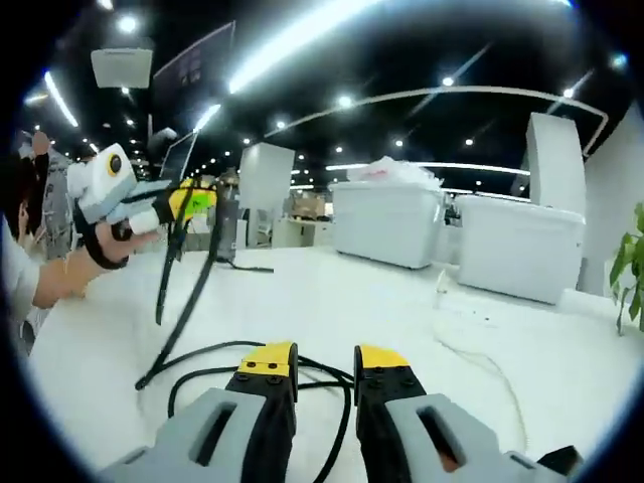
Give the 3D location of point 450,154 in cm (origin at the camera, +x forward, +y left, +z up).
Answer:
(400.9, -269.9, 199.0)

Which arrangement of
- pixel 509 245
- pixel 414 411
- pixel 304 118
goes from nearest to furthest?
1. pixel 414 411
2. pixel 509 245
3. pixel 304 118

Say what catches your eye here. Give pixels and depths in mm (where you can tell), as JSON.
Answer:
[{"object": "desktop", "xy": [332, 292], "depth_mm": 396}, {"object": "white block", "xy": [518, 252]}, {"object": "cable", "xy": [202, 280]}, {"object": "thin white wire", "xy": [483, 352]}]

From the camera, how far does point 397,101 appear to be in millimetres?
2811

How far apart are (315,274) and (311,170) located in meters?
5.35

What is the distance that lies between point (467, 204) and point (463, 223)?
5.8 centimetres

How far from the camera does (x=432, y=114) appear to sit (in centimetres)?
288.7

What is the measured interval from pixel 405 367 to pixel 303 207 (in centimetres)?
445.0

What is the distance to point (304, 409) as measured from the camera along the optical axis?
0.396 feet

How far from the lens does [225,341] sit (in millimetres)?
189

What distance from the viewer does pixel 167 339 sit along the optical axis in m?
0.16

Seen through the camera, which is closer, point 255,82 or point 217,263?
point 217,263

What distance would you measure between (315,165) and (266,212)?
6.266ft

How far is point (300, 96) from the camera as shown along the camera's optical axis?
2969 millimetres

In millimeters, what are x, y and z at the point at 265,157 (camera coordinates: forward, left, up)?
(4856, 1662, 2114)

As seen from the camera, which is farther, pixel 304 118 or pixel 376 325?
pixel 304 118

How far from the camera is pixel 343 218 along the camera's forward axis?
2.662ft

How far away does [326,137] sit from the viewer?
4.62 meters
